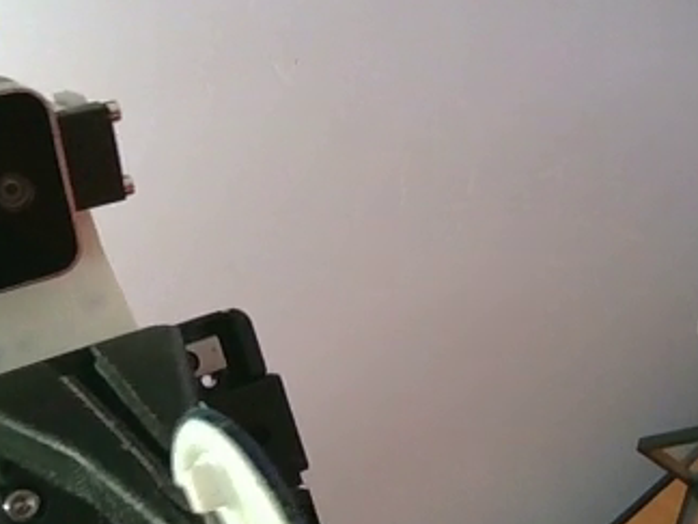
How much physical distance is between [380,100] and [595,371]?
0.307m

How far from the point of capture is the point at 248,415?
209mm

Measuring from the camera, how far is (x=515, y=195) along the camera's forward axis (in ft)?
2.400

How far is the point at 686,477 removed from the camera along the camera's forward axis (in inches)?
25.91

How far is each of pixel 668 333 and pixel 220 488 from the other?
72.7cm

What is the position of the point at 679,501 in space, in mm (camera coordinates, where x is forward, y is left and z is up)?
(674, -264, -192)

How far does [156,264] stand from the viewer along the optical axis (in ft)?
2.272

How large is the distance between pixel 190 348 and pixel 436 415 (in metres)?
0.561

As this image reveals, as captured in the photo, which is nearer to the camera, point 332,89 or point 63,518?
point 63,518

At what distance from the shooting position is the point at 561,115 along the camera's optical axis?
2.389 feet

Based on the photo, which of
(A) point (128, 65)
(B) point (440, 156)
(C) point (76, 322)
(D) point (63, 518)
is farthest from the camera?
(B) point (440, 156)

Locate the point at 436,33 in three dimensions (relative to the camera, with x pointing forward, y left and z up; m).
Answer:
(0.704, -0.068, 0.181)

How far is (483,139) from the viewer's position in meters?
0.721

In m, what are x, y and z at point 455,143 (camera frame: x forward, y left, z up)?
(0.718, -0.087, 0.096)

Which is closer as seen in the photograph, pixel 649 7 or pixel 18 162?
pixel 18 162

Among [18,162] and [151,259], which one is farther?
[151,259]

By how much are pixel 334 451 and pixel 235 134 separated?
286 millimetres

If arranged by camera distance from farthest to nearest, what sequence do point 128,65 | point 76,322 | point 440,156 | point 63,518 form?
point 440,156, point 128,65, point 76,322, point 63,518

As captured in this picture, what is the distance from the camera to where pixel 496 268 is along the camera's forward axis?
0.738m

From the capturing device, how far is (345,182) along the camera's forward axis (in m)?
0.708

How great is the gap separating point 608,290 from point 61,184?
640mm

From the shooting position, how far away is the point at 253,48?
0.681 metres

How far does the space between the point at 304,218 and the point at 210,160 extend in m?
0.090
